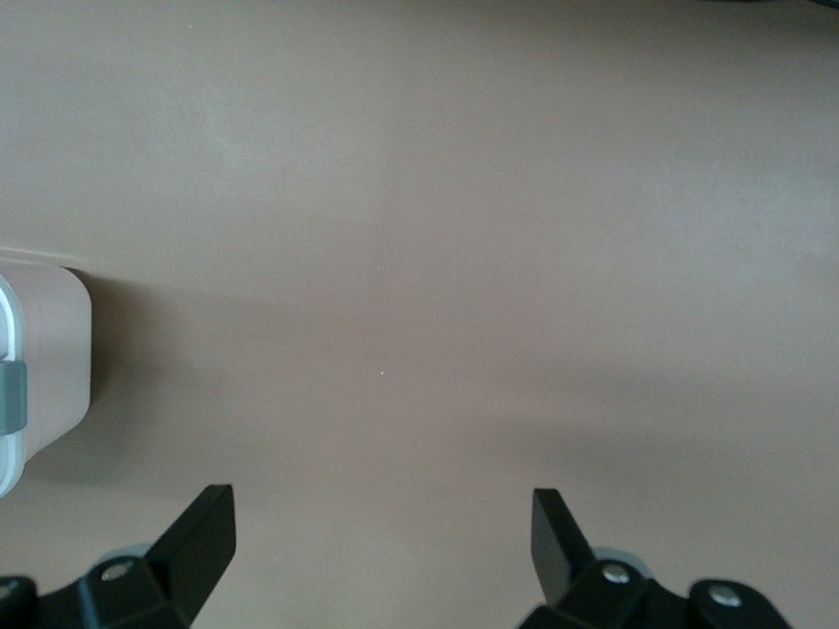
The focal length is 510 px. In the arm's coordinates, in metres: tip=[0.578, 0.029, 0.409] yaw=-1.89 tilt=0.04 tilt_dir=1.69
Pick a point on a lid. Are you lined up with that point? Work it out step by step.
Lid: at (13, 367)
Going straight down, the gripper lands at: (421, 322)
Gap right in the image ≈ -0.342 m
Gap up in the image ≈ -0.013 m
Image right, in the arm's axes = (cos(yaw), sin(yaw)) = (cos(-1.89), sin(-1.89)) = (-0.314, -0.949)
Image up, in the arm's axes = (-sin(yaw), cos(yaw)) = (0.949, -0.314)
Move = gap right * image right + gap up * image up = -0.342 * (-0.314, -0.949) + (-0.013) * (0.949, -0.314) = (0.095, 0.329) m
New position = tip + move = (0.578, 0.029) + (0.095, 0.329) = (0.673, 0.358) m
Distance to move = sqrt(0.095^2 + 0.329^2) = 0.342 m
Lined up (within 0.02 m)? 0.342 >= 0.02, so no
